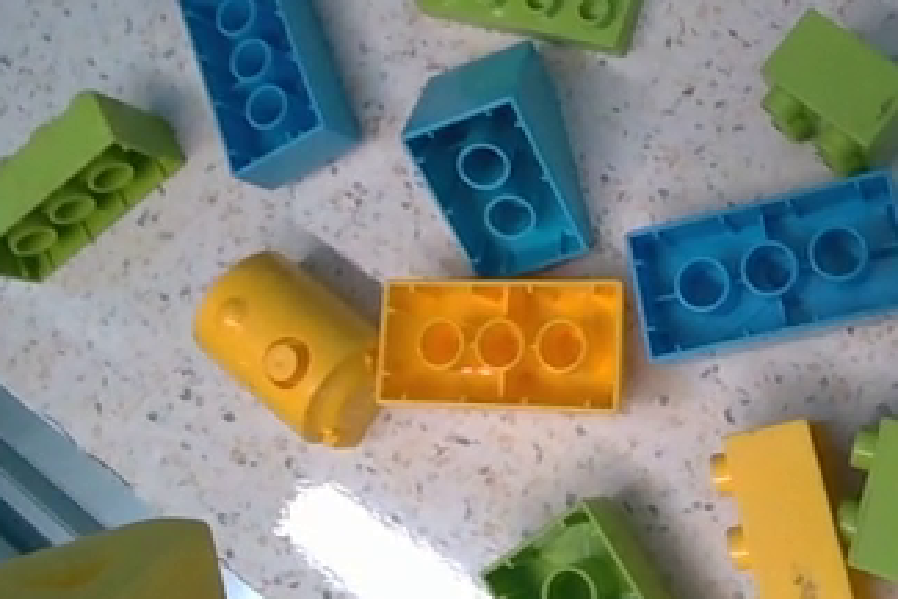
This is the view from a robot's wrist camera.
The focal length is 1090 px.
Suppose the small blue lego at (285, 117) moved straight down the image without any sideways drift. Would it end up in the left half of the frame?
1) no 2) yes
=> 2
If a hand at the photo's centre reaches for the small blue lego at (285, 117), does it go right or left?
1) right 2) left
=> 2
